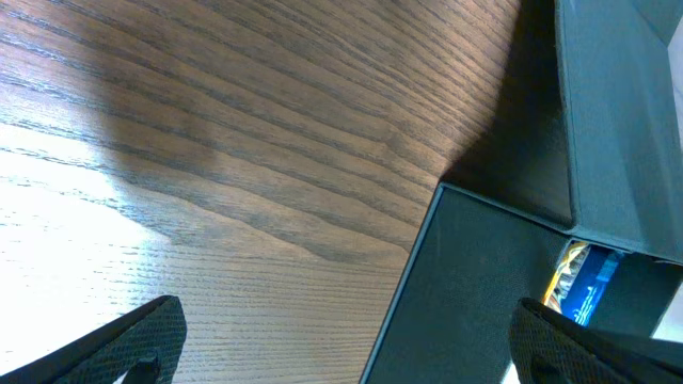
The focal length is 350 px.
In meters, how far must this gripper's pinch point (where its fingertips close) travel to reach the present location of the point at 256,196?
0.085

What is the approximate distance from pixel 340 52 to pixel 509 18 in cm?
11.4

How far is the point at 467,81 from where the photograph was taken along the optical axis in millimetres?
202

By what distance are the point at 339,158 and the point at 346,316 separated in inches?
4.00

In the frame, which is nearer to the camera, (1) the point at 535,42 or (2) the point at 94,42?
(2) the point at 94,42

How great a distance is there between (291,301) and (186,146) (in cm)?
10.0

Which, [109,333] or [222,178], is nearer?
[109,333]

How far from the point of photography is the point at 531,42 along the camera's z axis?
0.714 ft

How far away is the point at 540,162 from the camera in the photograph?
26.2cm

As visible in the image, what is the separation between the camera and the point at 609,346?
68mm

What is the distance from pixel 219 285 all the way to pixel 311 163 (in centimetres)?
7.4

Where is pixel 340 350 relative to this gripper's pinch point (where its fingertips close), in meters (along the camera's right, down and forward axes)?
(-0.004, 0.067, 0.127)

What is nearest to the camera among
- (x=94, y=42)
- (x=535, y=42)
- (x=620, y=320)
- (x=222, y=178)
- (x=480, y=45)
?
(x=94, y=42)

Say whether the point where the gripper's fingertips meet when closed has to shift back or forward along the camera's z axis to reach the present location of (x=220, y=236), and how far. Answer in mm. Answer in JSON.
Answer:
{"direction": "forward", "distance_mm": 64}

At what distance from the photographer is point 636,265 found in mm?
256

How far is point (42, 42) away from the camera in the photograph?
0.110 meters

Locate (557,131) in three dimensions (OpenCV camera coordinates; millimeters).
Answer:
(159, -47, 261)

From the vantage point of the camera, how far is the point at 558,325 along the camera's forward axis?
0.075 meters

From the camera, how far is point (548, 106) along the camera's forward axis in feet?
0.806

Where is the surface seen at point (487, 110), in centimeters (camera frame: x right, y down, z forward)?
(8.7, -5.2, 21.7)

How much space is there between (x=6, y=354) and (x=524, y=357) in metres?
0.183

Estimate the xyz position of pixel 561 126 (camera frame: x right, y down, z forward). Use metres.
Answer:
(0.162, -0.051, 0.261)

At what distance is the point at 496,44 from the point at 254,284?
0.193 m

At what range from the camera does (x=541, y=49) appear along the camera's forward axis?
22.4 centimetres

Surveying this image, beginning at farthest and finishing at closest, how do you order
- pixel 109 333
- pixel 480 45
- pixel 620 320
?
pixel 620 320
pixel 480 45
pixel 109 333

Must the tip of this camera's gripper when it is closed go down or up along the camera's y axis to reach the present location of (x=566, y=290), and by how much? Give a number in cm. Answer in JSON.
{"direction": "down", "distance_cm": 4.6}

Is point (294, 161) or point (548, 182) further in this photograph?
point (548, 182)
